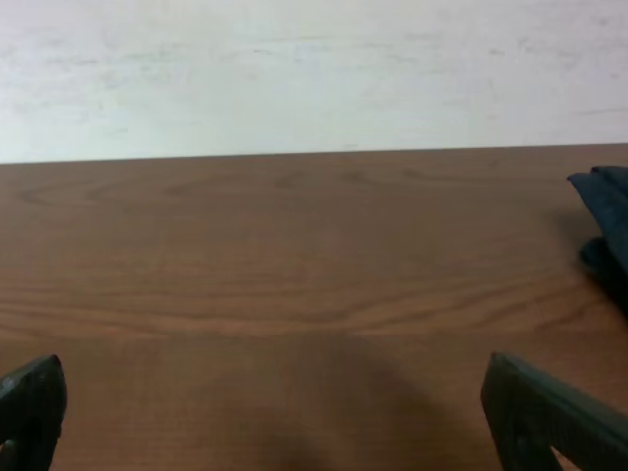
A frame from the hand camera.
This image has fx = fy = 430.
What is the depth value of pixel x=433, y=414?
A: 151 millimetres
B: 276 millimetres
B: 276 millimetres

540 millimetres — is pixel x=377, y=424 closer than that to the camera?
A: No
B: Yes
B: Yes

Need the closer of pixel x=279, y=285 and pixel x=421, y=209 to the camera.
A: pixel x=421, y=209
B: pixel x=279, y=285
B: pixel x=279, y=285

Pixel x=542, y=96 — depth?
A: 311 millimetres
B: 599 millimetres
B: 599 millimetres

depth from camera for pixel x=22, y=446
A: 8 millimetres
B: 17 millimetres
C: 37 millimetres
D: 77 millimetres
D: 77 millimetres

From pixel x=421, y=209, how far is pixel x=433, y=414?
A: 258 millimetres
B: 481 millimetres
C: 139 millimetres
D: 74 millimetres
A: 258 millimetres

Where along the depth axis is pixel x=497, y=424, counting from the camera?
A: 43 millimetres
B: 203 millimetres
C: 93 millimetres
C: 93 millimetres

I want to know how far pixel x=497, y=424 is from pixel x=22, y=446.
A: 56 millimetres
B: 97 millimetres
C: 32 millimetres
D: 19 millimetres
B: 97 millimetres

